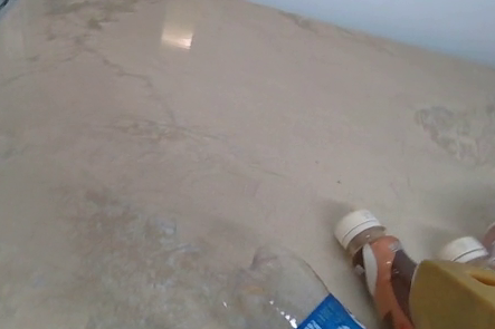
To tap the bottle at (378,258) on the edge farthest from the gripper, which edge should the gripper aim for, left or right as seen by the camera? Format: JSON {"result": "right"}
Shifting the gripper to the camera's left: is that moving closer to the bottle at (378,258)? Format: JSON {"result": "no"}
